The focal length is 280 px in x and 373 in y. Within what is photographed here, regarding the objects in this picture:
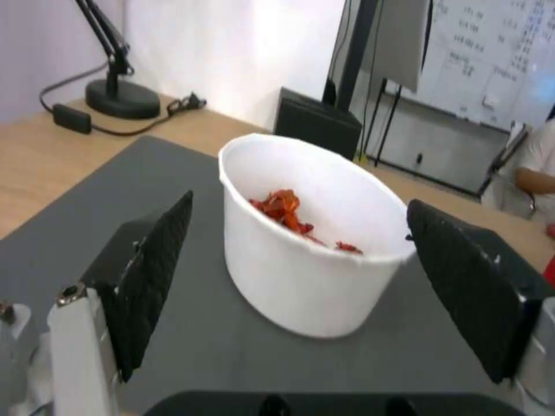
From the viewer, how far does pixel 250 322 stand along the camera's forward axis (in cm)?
28.4

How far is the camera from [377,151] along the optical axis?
9.690 ft

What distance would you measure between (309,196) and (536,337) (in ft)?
1.177

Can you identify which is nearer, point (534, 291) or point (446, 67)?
point (534, 291)

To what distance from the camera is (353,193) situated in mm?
403

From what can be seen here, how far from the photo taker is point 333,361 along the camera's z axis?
0.276 metres

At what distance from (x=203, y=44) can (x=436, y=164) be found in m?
2.951

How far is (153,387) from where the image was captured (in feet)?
0.705

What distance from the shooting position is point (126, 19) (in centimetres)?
73.6

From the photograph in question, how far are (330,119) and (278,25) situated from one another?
23.6cm

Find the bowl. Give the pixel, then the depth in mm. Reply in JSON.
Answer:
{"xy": [306, 253], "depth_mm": 239}

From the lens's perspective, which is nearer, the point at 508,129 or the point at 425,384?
the point at 425,384

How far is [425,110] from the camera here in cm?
281.9

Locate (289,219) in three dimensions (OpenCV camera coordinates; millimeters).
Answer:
(17, 10, 375)

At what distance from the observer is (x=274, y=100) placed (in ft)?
2.556

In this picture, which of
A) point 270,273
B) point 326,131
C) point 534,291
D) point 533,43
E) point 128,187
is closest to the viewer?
point 534,291

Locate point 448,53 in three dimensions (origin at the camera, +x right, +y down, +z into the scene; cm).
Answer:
(153.5, -105.0, 249.0)

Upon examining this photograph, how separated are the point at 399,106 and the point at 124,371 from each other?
313.3 centimetres
